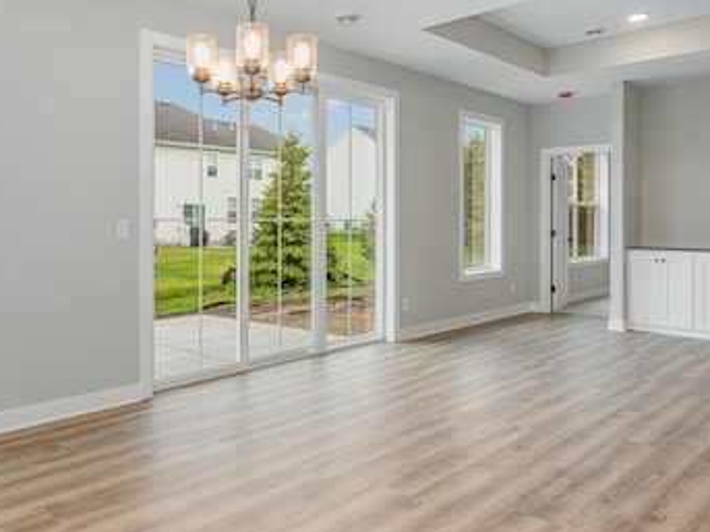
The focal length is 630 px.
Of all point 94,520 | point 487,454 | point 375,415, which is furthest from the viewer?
point 375,415

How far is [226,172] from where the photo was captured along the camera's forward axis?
4872 mm

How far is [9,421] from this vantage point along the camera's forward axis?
357 cm

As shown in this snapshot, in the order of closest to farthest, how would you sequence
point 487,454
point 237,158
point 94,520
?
point 94,520 → point 487,454 → point 237,158

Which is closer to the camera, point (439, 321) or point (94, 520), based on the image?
point (94, 520)

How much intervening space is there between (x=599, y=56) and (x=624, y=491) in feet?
16.0

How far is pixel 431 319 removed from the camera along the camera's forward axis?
7.01m

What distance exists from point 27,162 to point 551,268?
273 inches

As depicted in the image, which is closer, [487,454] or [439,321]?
[487,454]

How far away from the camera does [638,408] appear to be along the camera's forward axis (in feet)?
14.4

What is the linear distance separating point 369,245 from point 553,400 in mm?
2514

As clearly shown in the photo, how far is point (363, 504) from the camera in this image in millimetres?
2830

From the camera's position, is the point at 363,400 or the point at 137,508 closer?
the point at 137,508

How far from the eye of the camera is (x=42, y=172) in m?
3.63

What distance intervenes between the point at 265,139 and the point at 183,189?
973mm

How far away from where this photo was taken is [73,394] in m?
3.88

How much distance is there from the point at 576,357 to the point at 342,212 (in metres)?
2.46

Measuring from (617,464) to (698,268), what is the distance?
424cm

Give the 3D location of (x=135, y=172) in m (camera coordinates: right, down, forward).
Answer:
(-1.51, -0.64, 4.12)

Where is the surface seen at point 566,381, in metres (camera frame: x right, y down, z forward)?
(1.56, 0.86, 5.04)

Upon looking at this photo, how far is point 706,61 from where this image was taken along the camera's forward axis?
251 inches

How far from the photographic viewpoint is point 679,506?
2951 millimetres

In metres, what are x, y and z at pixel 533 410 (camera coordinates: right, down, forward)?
(1.12, 0.92, 4.28)
